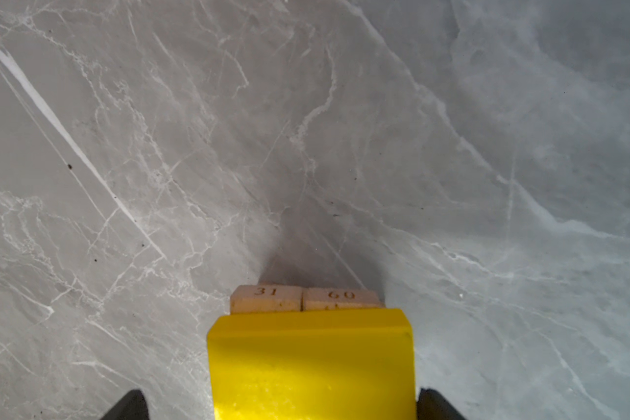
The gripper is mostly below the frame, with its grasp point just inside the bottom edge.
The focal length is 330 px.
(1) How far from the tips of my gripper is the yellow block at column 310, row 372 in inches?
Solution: 0.5 inches
